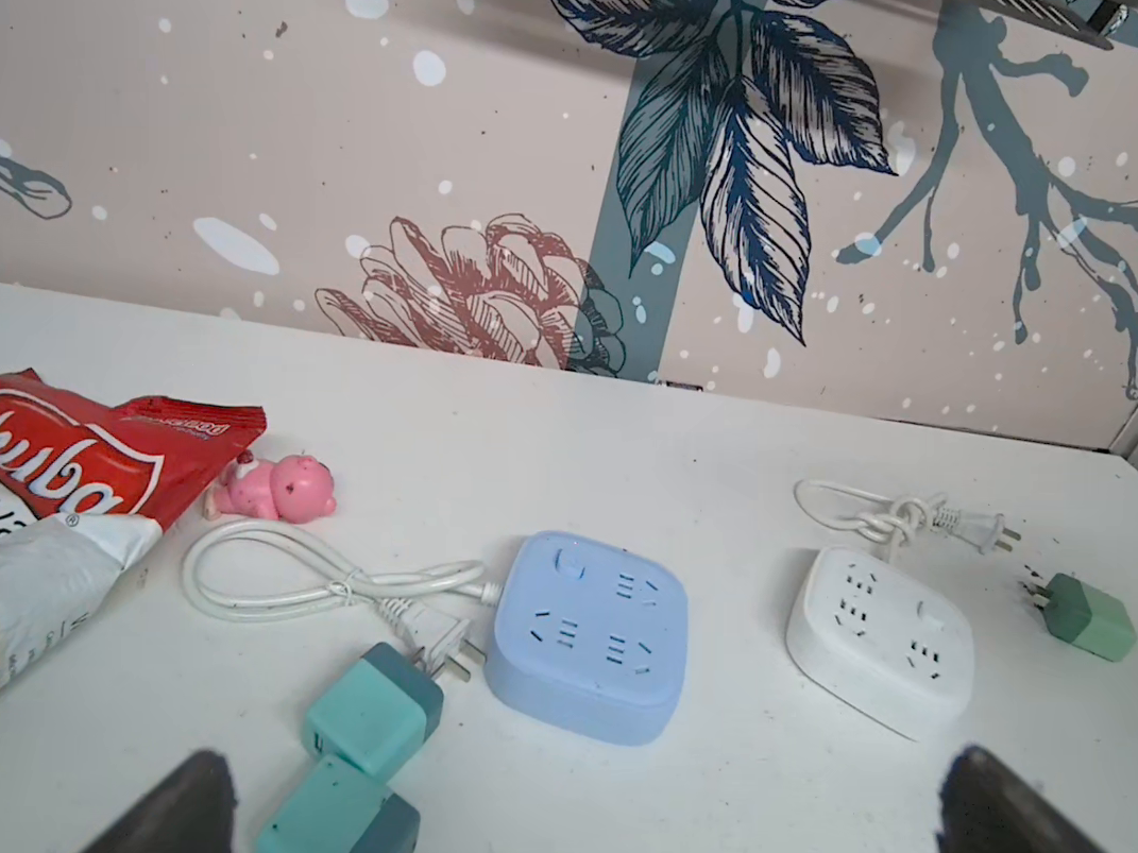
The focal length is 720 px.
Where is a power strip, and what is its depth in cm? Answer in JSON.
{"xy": [875, 635], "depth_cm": 40.8}
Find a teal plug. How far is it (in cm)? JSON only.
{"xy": [371, 719], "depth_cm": 29.8}
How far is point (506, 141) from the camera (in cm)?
56.2
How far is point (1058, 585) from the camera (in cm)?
50.7
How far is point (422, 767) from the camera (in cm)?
31.4
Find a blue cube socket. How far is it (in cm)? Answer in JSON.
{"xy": [591, 613], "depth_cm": 36.9}
